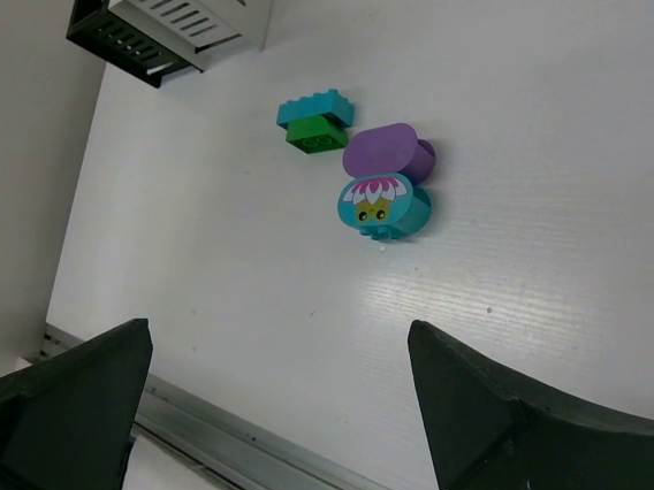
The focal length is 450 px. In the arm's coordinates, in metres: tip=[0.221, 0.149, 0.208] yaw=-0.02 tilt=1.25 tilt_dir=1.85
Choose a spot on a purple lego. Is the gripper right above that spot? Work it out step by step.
Purple lego: at (392, 148)
Spot straight below the gripper: (487, 363)
Error right in the picture: about -0.038 m
Error up in the picture: about 0.152 m
Picture right, in the arm's axes = (cos(yaw), sin(yaw)) = (cos(-0.02), sin(-0.02)) = (1.000, -0.020)
Picture up, in the arm's axes = (-sin(yaw), cos(yaw)) = (0.020, 1.000)
Move = error right * picture right + error up * picture up = -0.038 * (1.000, -0.020) + 0.152 * (0.020, 1.000) = (-0.035, 0.153) m
Goal = tip + move = (0.221, 0.149) + (-0.035, 0.153) = (0.186, 0.302) m
Distance to move = sqrt((-0.035)^2 + 0.153^2) = 0.157 m
Lined up (within 0.02 m)? 0.157 >= 0.02, so no
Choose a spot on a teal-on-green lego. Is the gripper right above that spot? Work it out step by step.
Teal-on-green lego: at (327, 104)
Spot straight below the gripper: (487, 363)
Error right in the picture: about -0.093 m
Error up in the picture: about 0.215 m
Picture right, in the arm's axes = (cos(yaw), sin(yaw)) = (cos(-0.02), sin(-0.02)) = (1.000, -0.020)
Picture up, in the arm's axes = (-sin(yaw), cos(yaw)) = (0.020, 1.000)
Move = error right * picture right + error up * picture up = -0.093 * (1.000, -0.020) + 0.215 * (0.020, 1.000) = (-0.089, 0.217) m
Goal = tip + move = (0.221, 0.149) + (-0.089, 0.217) = (0.132, 0.366) m
Distance to move = sqrt((-0.089)^2 + 0.217^2) = 0.235 m
Lined up (within 0.02 m)? 0.235 >= 0.02, so no
